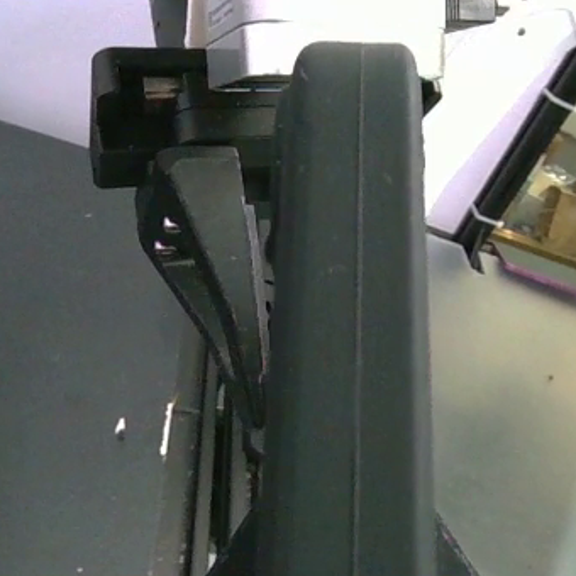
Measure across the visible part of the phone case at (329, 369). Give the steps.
True size: about 1.6 cm
Endpoints: (270, 369), (429, 369)
Size in the image = 429 - 270 = 159 px
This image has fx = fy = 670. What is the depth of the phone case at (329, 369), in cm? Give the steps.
Distance = focal length * true size / size in the image = 670 * 1.6 / 159 = 6.7 cm
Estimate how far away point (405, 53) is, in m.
0.08
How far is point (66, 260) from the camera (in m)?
0.52
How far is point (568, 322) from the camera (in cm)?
80.2
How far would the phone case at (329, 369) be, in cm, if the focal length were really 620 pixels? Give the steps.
Distance = focal length * true size / size in the image = 620 * 1.6 / 159 = 6.2 cm
